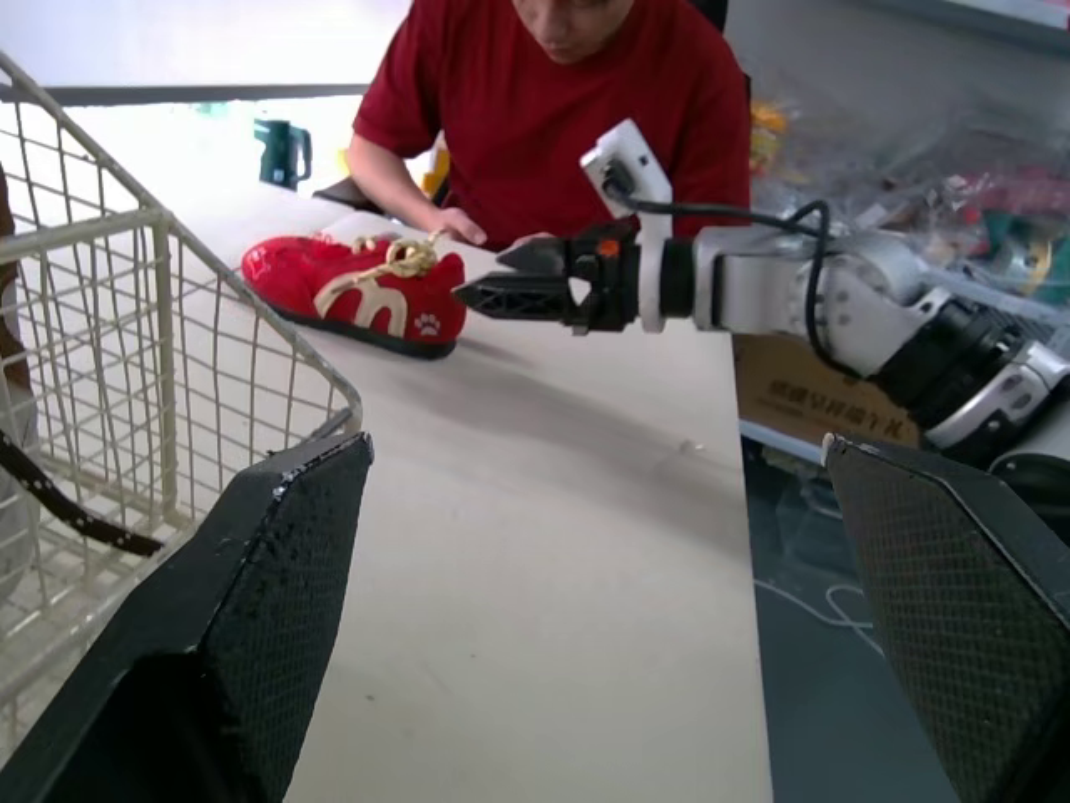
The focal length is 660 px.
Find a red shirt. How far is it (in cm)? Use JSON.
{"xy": [552, 92], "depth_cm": 87.9}
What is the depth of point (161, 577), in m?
0.063
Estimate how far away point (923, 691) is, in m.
0.076
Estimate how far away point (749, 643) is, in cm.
30.0
